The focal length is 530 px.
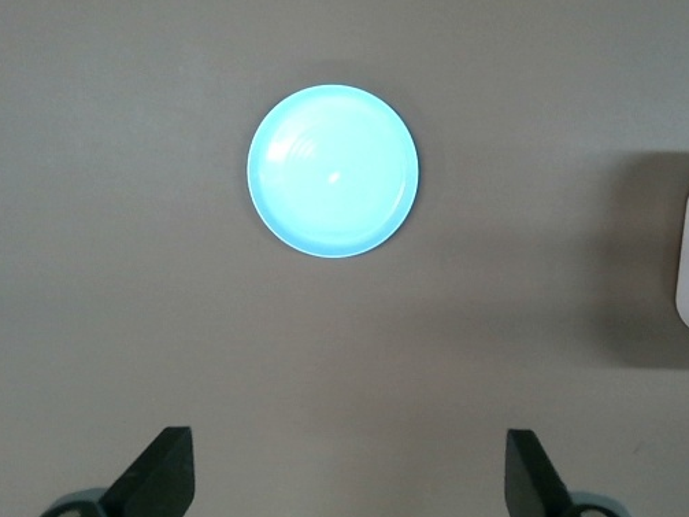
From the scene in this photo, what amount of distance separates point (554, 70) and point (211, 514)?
666mm

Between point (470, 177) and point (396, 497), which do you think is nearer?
point (470, 177)

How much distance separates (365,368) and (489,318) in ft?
0.521

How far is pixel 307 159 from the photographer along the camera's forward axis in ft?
1.944

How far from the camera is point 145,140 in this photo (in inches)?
23.81

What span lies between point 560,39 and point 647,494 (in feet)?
1.854

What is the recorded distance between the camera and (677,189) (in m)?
0.587

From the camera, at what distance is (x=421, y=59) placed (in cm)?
58.0

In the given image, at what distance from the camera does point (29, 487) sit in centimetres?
66.8

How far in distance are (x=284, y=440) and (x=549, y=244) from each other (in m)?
0.394

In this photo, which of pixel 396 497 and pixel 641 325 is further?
pixel 396 497

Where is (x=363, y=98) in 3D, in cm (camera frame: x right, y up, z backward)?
(2.1, 17.3, -57.4)

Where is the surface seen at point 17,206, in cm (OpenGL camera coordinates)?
(-36.7, 5.9, -62.1)

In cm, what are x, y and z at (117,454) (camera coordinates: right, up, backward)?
(-27.4, -23.7, -65.8)

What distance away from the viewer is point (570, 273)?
23.88 inches

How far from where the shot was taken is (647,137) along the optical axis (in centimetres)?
58.1

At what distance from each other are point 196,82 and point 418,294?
0.342m

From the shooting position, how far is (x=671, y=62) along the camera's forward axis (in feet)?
1.864

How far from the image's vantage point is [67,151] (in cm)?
61.0

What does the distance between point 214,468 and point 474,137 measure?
50.0 centimetres

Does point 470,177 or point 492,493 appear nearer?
point 470,177
